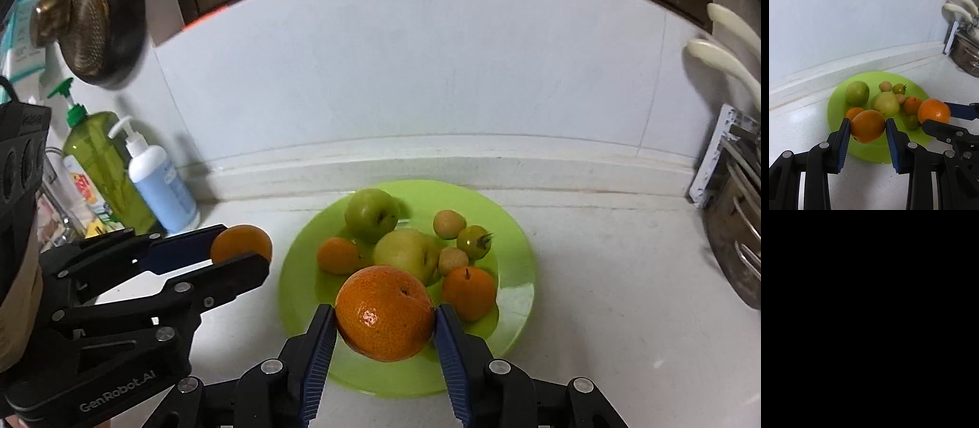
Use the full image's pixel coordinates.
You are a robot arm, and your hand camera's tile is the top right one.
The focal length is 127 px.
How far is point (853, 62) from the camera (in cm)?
30.7
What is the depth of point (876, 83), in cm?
30.9
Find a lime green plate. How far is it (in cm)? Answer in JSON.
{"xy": [836, 99], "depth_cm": 25.6}
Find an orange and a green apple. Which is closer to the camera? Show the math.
Orange: at (868, 129), depth ≈ 10.7 cm
Green apple: at (857, 92), depth ≈ 23.7 cm
Compare the depths: 10.7 < 23.7
Closer to the camera: orange
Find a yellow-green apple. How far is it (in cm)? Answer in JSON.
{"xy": [886, 104], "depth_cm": 22.0}
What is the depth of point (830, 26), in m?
0.224
